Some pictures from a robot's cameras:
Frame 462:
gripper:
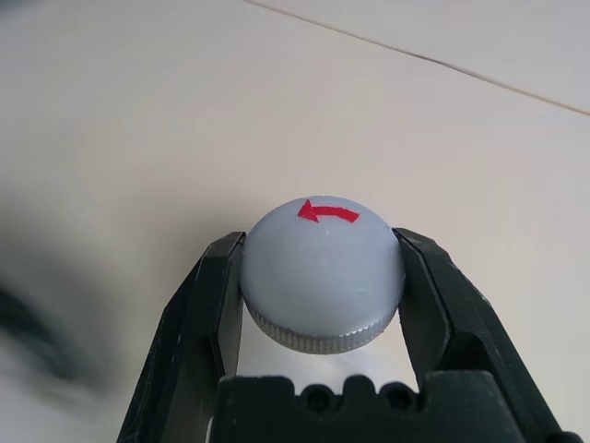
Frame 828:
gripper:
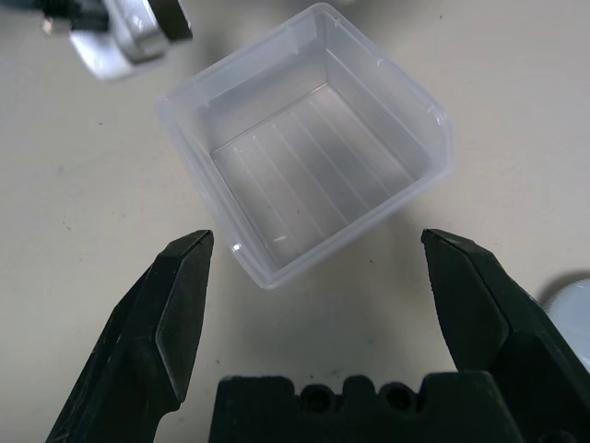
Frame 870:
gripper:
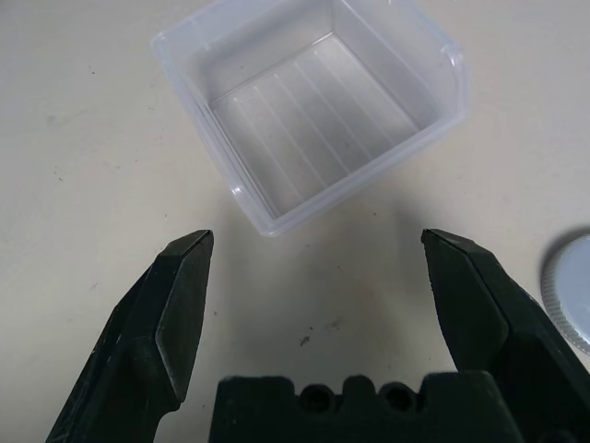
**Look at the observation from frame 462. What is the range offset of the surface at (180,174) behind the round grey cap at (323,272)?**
The gap is 7.8 in.

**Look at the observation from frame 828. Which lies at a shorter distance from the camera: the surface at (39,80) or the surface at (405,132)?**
That would be the surface at (405,132).

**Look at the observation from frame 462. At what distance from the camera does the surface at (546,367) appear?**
Close to 7.9 in.

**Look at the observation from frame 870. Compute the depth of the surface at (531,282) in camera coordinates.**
Estimated at 5.0 in.

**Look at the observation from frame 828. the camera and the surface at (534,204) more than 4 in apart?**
yes

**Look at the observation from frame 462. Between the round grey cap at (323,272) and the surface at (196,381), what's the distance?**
Around 1.8 in.

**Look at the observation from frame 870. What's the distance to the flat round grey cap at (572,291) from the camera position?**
It's 4.5 in away.

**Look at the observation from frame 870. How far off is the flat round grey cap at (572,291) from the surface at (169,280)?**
Close to 4.8 in.

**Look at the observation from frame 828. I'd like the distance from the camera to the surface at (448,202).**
I'd estimate 6.1 in.

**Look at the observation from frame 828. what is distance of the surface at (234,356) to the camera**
Depth: 5.8 in.

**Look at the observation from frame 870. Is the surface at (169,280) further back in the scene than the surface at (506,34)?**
no

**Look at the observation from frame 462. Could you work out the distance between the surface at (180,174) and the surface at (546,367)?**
Approximately 11.1 in.

